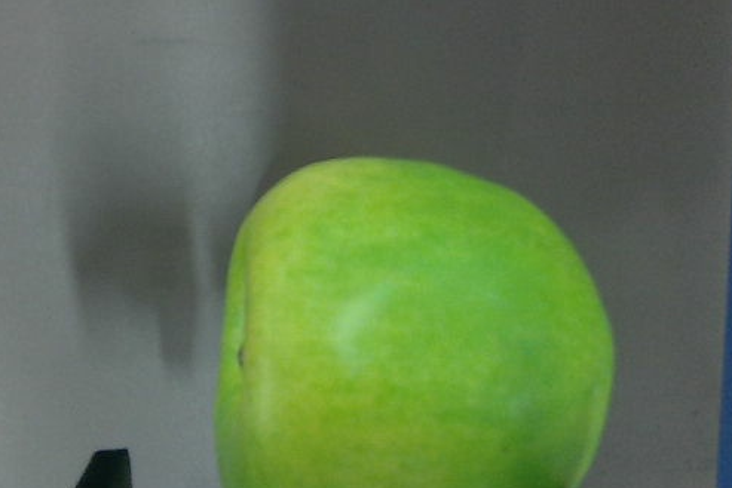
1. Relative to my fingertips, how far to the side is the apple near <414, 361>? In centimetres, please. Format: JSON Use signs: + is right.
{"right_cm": 1.3}
